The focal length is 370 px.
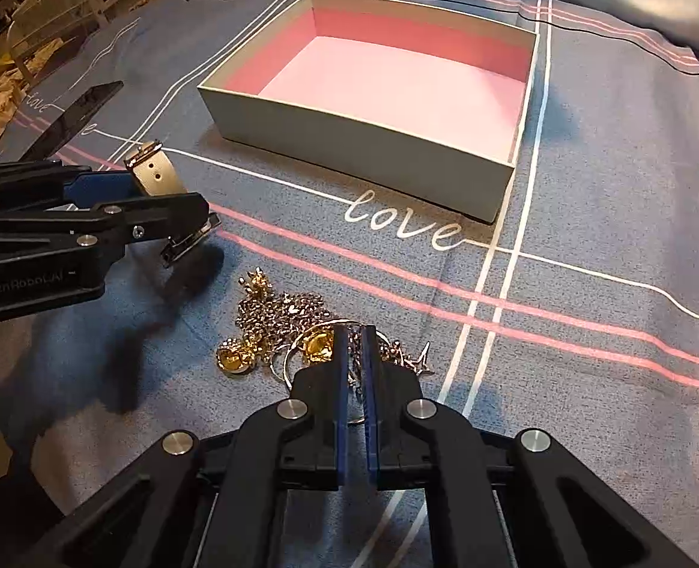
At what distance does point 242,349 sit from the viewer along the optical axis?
0.573 feet

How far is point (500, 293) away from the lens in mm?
182

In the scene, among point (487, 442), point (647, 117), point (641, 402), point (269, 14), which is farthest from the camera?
point (269, 14)

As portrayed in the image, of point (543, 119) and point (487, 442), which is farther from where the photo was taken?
point (543, 119)

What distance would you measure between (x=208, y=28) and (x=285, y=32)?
0.19 m

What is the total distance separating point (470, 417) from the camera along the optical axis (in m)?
0.16

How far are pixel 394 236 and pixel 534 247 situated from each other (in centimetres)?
8.0

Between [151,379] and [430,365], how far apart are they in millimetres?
146

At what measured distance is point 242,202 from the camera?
0.22m

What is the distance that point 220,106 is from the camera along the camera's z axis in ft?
0.70

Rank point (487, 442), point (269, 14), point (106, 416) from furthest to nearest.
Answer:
point (269, 14) → point (106, 416) → point (487, 442)

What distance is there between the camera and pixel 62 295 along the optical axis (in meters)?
0.09

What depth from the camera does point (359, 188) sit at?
0.709ft

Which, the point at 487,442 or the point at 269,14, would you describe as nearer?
the point at 487,442

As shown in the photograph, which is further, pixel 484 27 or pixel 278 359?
pixel 484 27

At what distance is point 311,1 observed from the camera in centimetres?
25.4

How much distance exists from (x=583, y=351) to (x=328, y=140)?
181 millimetres

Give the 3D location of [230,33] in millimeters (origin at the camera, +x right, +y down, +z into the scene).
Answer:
(-140, -284, 336)

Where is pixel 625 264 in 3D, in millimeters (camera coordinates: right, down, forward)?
(162, -6, 172)

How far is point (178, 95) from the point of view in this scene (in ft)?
0.95

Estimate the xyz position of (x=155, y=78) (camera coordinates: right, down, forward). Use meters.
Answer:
(-0.218, -0.220, 0.320)

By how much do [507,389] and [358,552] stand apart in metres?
0.10

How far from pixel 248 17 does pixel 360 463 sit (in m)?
0.46
